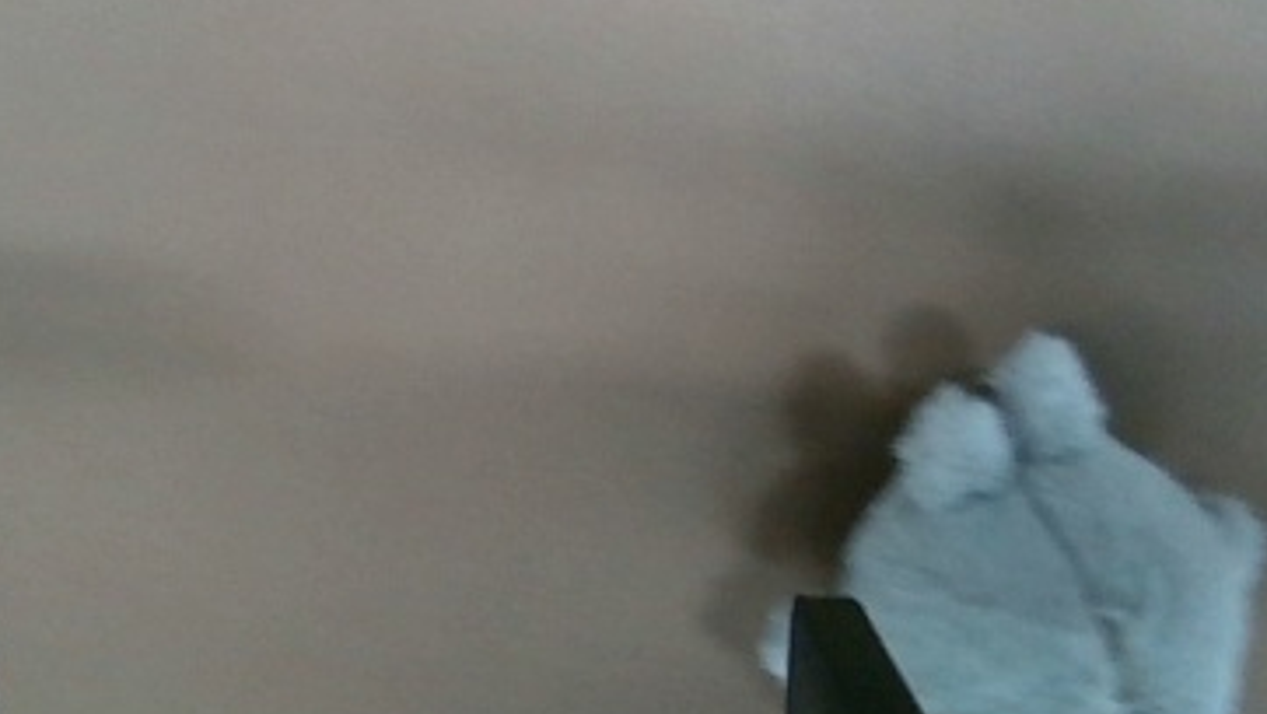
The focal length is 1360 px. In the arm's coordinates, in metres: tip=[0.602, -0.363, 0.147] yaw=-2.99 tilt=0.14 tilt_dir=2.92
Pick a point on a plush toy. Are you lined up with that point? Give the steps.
Plush toy: at (1058, 596)
Where the gripper would land: (342, 341)
Error right in the picture ≈ 0.148 m
Error up in the picture ≈ -0.051 m
Picture right, in the arm's axes = (cos(yaw), sin(yaw)) = (cos(-2.99), sin(-2.99)) = (-0.989, -0.151)
Picture up, in the arm's axes = (-sin(yaw), cos(yaw)) = (0.151, -0.989)
Move = error right * picture right + error up * picture up = 0.148 * (-0.989, -0.151) + (-0.051) * (0.151, -0.989) = (-0.154, 0.028) m
New position = tip + move = (0.602, -0.363) + (-0.154, 0.028) = (0.448, -0.335) m
Distance to move = sqrt((-0.154)^2 + 0.028^2) = 0.157 m
Lined up (within 0.02 m)? 0.157 >= 0.02, so no
